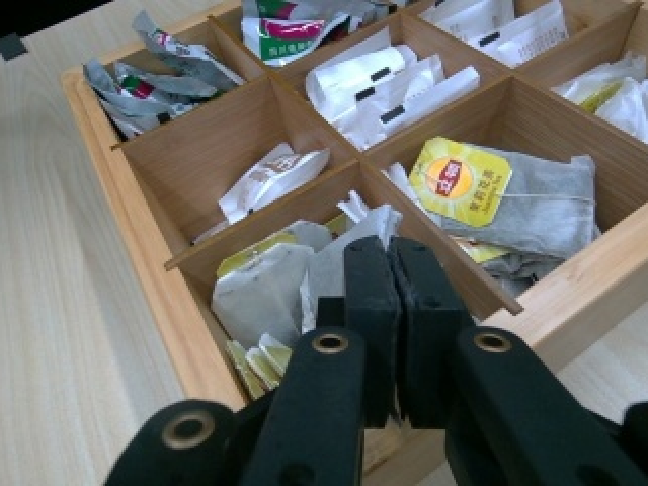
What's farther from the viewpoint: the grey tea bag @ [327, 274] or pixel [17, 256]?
Pixel [17, 256]
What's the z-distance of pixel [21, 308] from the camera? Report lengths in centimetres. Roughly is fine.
About 23cm
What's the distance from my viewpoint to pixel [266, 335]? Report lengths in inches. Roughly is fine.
About 5in
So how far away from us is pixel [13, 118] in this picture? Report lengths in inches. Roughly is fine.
About 14in
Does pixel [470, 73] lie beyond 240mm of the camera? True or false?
False
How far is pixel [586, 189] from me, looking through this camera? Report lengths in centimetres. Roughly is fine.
About 14cm
